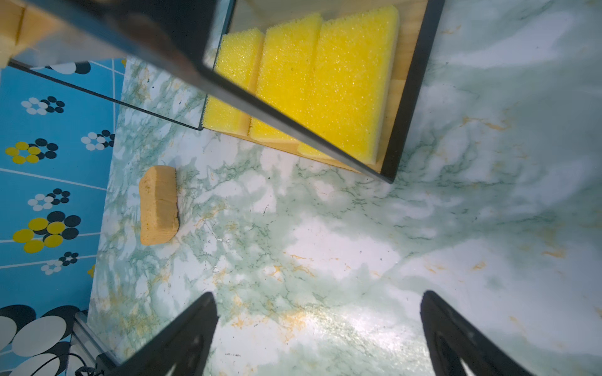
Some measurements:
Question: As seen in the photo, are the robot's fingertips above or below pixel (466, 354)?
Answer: The robot's fingertips appear above pixel (466, 354) in the photo.

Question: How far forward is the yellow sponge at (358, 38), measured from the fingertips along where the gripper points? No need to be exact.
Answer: The yellow sponge at (358, 38) is 14 centimeters ahead.

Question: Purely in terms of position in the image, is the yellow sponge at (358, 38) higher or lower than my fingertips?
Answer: The yellow sponge at (358, 38) is higher in the image.

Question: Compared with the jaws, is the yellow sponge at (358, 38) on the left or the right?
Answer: Right, judging by the image.

